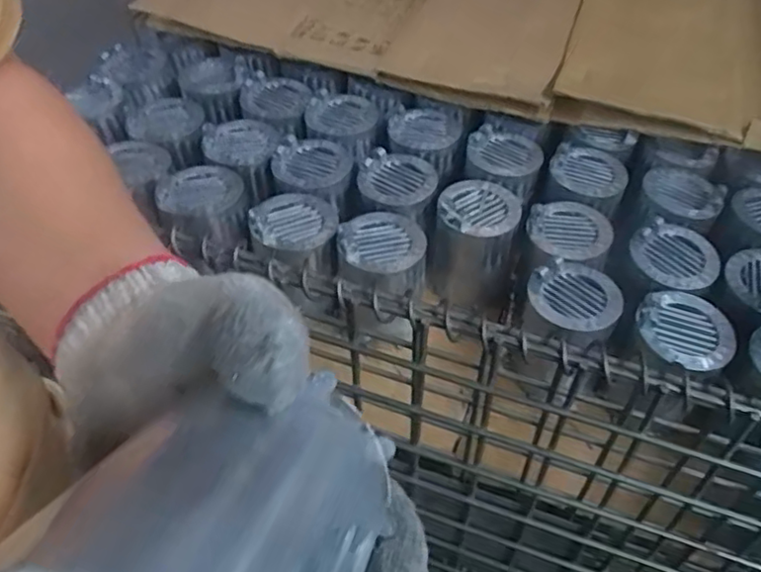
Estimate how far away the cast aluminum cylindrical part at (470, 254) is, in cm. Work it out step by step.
Edge pixels: (486, 181), (456, 307)
Actual size: about 14.3 cm
Size in pixels = sqrt((486 - 456)^2 + (307 - 181)^2) = 130 px
Focal length: about 630 px
Distance from the camera = focal length * actual size / size in pixels = 630 * 14.3 / 130 = 69.3 cm
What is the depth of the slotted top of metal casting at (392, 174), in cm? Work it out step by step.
Edge pixels: (356, 177), (439, 177)
Actual size: about 9.0 cm
Size in pixels = 439 - 356 = 83 px
Distance from the camera = focal length * actual size / size in pixels = 630 * 9.0 / 83 = 68.3 cm
